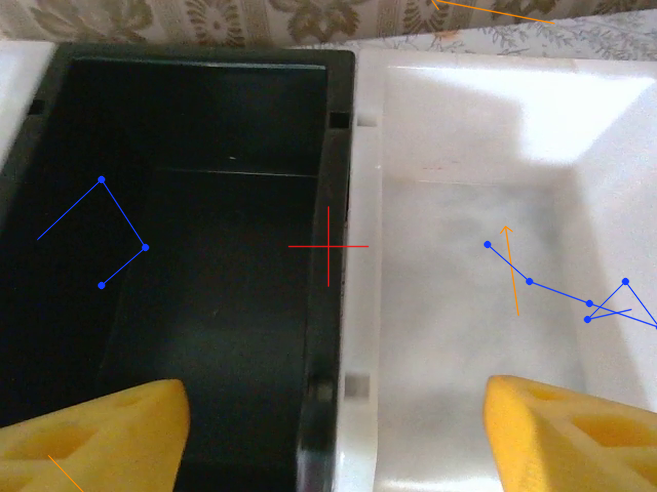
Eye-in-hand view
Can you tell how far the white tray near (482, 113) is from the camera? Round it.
The camera is 17 cm from the white tray near (482, 113).
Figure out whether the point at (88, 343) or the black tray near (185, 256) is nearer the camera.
That's the point at (88, 343).
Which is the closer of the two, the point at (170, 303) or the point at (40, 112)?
Should be the point at (40, 112).
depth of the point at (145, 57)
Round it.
16 cm, roughly.
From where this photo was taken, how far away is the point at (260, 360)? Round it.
The depth is 18 cm.
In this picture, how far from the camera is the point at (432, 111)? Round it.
Its depth is about 17 cm.
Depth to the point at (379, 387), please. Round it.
Somewhere near 18 cm.
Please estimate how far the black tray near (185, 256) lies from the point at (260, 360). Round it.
I get 7 cm.
